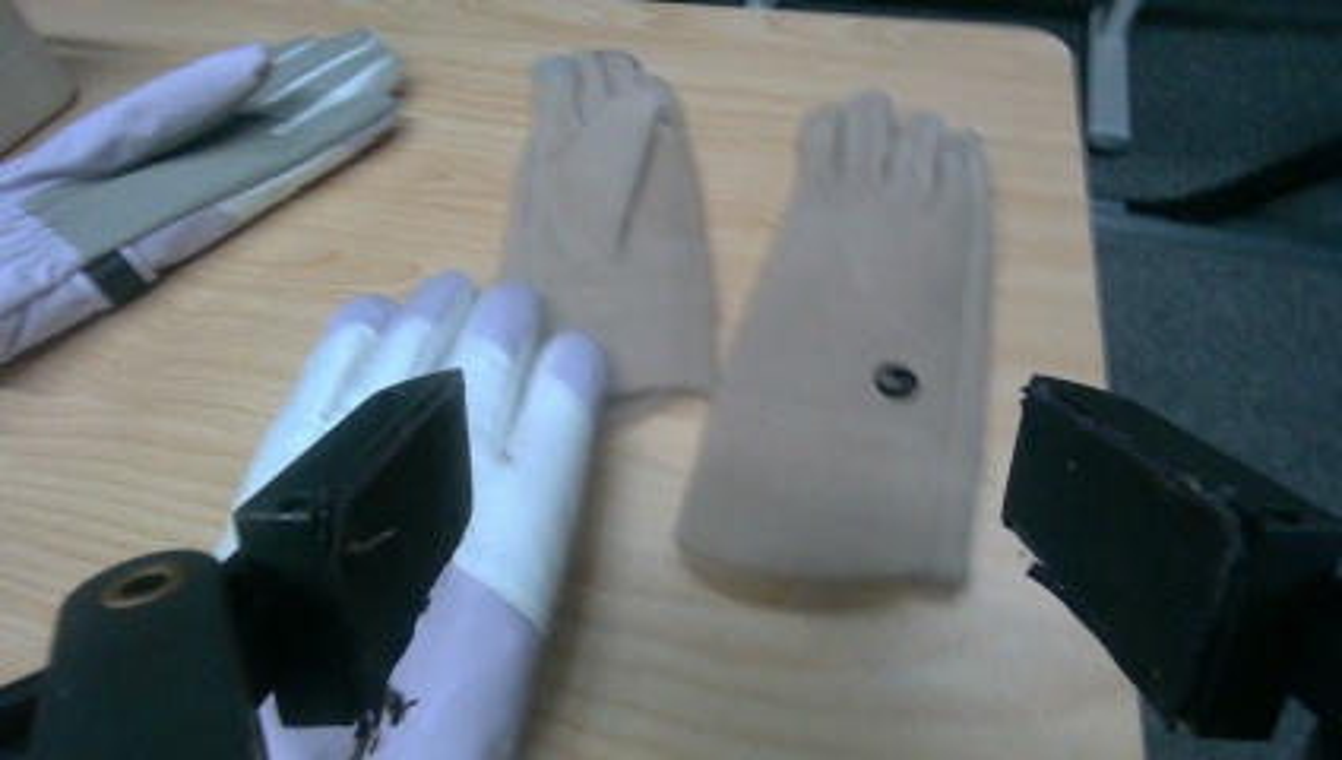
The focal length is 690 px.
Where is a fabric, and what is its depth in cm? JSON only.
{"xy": [837, 467], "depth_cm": 21.8}
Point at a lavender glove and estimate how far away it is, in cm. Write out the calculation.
Pixel: (159, 172)
Endpoints: (129, 93), (217, 239)
Size in pixels = sqrt((217 - 129)^2 + (239 - 93)^2) = 170 px
True size ≈ 7.3 cm
Distance = focal length * true size / size in pixels = 690 * 7.3 / 170 = 29.6 cm
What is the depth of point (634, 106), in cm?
32.3
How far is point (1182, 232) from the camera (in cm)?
109.6
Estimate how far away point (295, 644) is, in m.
0.065
